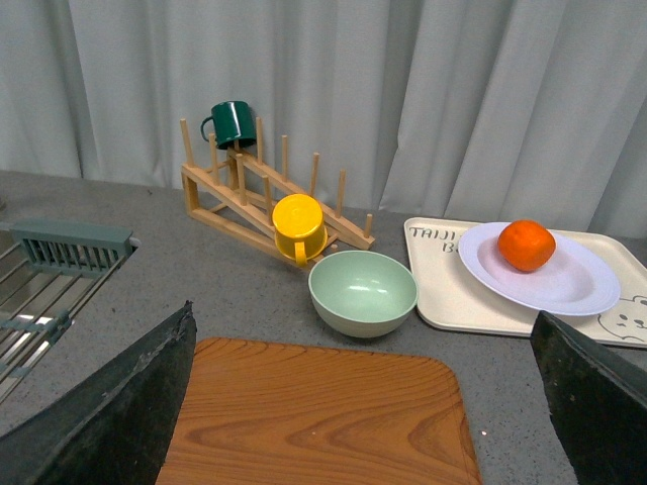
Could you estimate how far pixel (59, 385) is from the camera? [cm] 41.9 centimetres
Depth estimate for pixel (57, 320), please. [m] 0.524 metres
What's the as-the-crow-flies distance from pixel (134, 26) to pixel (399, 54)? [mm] 442 millimetres
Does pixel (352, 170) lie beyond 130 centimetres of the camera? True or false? false
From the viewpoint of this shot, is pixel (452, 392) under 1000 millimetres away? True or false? true
